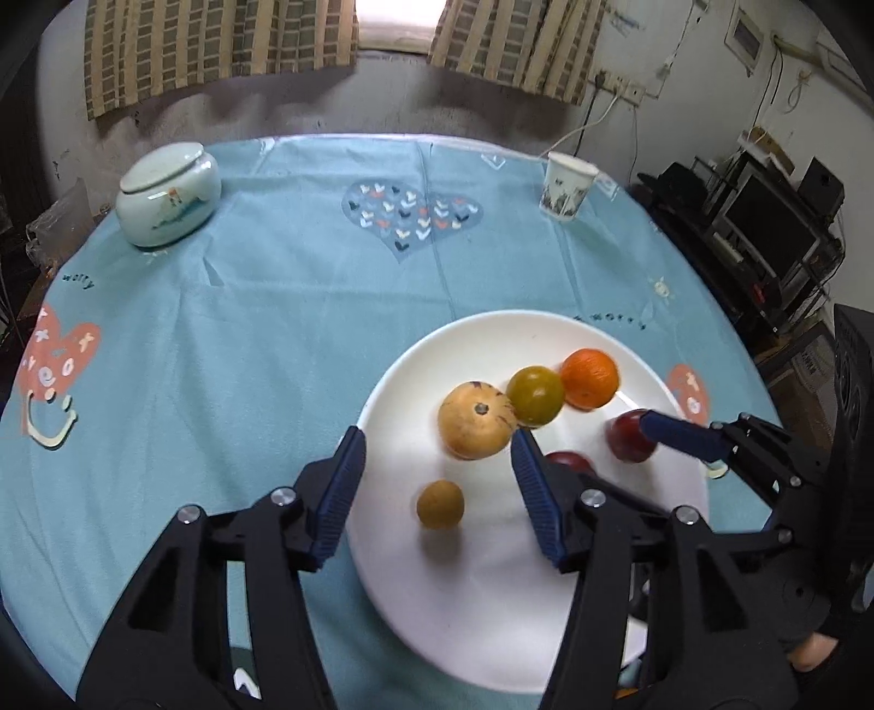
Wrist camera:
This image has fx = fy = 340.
Would a block dropped immediately to the image-right of the pale ceramic jar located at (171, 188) crowd the space between the pale ceramic jar and the tan fruit located at (474, 418)?
(A) yes (B) no
A

If the robot finishes with the red tomato located at (626, 439) and moves on to the pale ceramic jar, is its sideways motion in the image to the left or right?
(A) left (B) right
A

Interpolating halfway from the red tomato located at (626, 439) toward the tan fruit located at (474, 418), is the new point to the left or right of where you started?
(A) left (B) right
A

